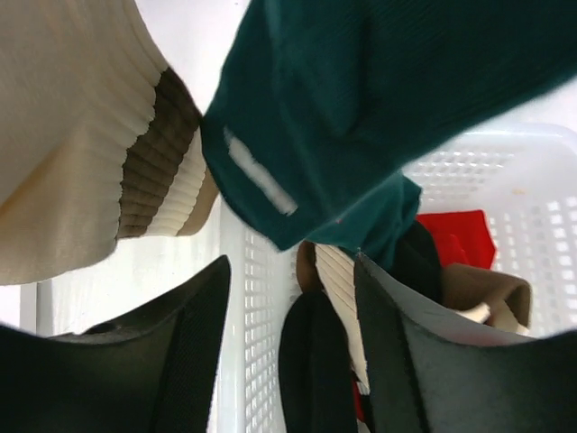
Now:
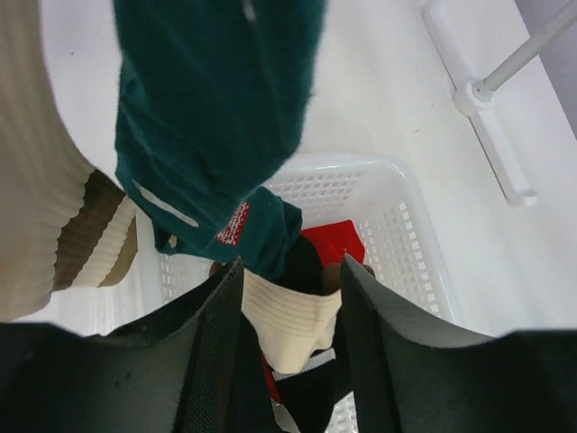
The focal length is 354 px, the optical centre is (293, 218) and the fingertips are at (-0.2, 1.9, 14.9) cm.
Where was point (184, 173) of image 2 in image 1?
[318, 80]
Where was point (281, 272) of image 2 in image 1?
[390, 264]
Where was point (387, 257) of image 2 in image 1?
[529, 266]
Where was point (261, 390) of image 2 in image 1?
[349, 407]
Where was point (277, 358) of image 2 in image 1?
[366, 367]
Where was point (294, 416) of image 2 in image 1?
out of view
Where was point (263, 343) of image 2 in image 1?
[353, 347]
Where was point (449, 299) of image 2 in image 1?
out of view
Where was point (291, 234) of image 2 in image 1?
[405, 217]
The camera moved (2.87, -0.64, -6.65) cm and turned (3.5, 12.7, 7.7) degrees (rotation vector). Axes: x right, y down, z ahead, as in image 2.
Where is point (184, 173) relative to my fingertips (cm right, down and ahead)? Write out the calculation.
Same point in image 1: (318, 80)
Lens distortion: small
Without the rotation = (318, 80) rotated by (-3.5, -12.7, -7.7) degrees = (222, 106)
Disparity in y = 106 - 173 = -67 px
Pixels from centre = 106 - 218 = -112 px
Depth = (focal length × move down - pixels from centre × move ahead) / disparity = (354 × (-0.64) - (-112) × (-6.65)) / (-67) = (-226.56 - 744.8) / (-67) = -971.36 / (-67) = 14.5 cm
Right of the camera = (x - centre x) × depth / focal length = (184 - 293) × 14.5 / 354 = -4.5 cm
Down from the camera = (y - centre y) × depth / focal length = (173 - 218) × 14.5 / 354 = -1.8 cm
Offset = (right, down, depth) - fingertips = (-4.5, -1.8, 14.5) - (-0.2, 1.9, 14.9) = (-4.3, -3.7, -0.4) cm
Between the fingers? no
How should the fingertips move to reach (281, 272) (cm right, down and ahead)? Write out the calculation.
Same point in image 1: (390, 264)
Lens distortion: small
Without the rotation = (390, 264) rotated by (-3.5, -12.7, -7.7) degrees = (316, 276)
Disparity in x = 316 - 281 = 35 px
Pixels from centre = 316 - 293 = 23 px
Depth = (focal length × move right - pixels from centre × move ahead) / disparity = (354 × 2.87 - 23 × (-6.65)) / 35 = (1015.98 - (-152.95)) / 35 = 1168.93 / 35 = 33.4 cm
Right of the camera = (x - centre x) × depth / focal length = (281 - 293) × 33.4 / 354 = -1.1 cm
Down from the camera = (y - centre y) × depth / focal length = (272 - 218) × 33.4 / 354 = 5.1 cm
Offset = (right, down, depth) - fingertips = (-1.1, 5.1, 33.4) - (-0.2, 1.9, 14.9) = (-0.9, 3.2, 18.5) cm
Between the fingers? no
